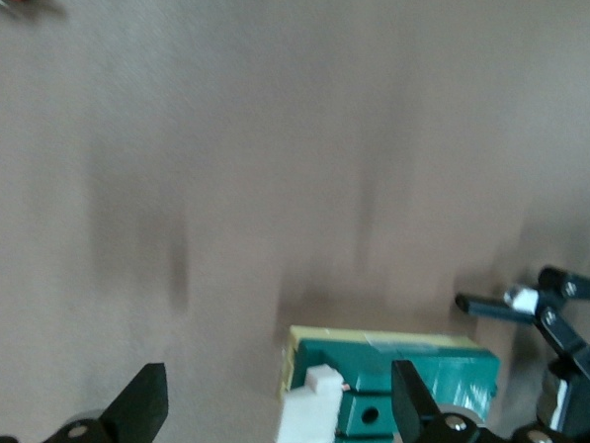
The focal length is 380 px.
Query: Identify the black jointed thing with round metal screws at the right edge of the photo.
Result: Part of a robot arm or gripper
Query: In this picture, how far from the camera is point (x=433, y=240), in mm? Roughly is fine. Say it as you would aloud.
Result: two hundred twenty-three millimetres
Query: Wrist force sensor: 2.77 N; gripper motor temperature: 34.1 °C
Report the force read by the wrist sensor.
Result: The wrist force sensor reads 2.77 N.
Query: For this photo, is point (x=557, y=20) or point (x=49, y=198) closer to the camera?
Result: point (x=49, y=198)
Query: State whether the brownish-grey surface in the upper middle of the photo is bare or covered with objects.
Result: Bare
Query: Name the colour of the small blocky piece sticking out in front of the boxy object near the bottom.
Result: The small blocky piece is white.
